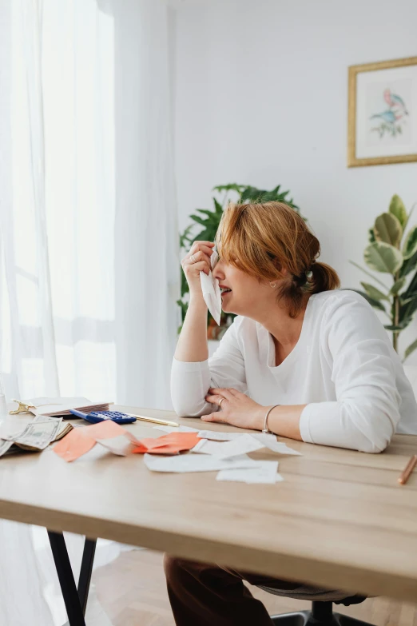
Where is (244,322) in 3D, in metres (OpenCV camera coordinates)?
(0.10, 0.03, 1.59)

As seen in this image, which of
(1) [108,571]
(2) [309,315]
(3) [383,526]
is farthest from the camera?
(1) [108,571]

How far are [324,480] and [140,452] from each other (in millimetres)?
334

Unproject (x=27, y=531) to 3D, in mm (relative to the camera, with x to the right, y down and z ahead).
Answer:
(-552, 665, 1721)

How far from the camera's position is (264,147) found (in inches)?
125

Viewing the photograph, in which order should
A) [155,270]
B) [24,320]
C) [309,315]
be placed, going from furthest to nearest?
[155,270] > [24,320] > [309,315]

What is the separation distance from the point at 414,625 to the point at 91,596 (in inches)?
41.3

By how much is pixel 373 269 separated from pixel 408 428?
1.51 metres

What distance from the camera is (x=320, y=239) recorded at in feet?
10.2

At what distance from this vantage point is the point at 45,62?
6.54 ft

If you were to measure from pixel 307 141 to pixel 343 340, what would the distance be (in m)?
2.15

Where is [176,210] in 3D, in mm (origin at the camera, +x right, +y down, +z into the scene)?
(-163, -529, 2920)

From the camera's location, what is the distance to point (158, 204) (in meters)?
2.78

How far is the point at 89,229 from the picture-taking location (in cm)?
228

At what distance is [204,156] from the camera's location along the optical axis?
10.9 feet

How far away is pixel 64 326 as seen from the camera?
2146mm

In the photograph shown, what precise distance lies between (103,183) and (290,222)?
3.97 ft

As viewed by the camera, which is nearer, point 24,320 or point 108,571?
point 24,320

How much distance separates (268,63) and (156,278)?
4.65 feet

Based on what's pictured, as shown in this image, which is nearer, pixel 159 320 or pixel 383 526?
pixel 383 526

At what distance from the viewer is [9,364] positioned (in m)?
1.75

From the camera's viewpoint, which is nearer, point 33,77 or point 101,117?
point 33,77

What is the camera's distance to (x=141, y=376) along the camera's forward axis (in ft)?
8.73
